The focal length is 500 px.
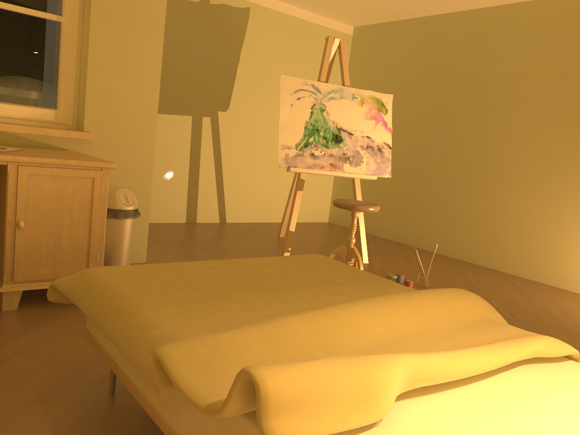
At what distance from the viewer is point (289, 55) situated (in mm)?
5555

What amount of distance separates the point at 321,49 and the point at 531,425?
5.32 meters

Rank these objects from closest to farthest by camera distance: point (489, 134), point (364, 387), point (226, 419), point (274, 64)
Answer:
point (364, 387), point (226, 419), point (489, 134), point (274, 64)

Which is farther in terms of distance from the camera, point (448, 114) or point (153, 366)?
point (448, 114)

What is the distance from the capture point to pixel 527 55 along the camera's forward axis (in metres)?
4.42

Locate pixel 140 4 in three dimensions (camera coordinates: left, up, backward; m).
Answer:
(0.92, 1.31, -3.10)

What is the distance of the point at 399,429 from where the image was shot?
986mm

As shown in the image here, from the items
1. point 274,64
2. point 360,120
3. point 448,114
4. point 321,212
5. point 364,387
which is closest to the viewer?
point 364,387

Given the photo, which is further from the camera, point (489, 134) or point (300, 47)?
point (300, 47)

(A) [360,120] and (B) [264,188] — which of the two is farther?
(B) [264,188]

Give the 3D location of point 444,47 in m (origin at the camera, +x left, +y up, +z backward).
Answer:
(-1.56, 1.71, -5.07)

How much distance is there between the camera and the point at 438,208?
5125 millimetres

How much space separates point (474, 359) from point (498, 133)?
3.90 metres

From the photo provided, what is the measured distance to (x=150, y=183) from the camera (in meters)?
3.36

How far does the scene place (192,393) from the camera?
0.97 meters

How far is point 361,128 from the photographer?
4194 mm

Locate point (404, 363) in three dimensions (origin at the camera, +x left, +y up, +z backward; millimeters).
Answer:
(-234, -297, -1023)

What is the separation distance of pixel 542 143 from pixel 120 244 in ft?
11.6

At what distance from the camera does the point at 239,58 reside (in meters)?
5.18

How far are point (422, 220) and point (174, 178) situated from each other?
2.59 m

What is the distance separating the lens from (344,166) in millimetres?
4111

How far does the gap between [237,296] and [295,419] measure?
2.31ft

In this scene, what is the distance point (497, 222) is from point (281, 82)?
238 cm
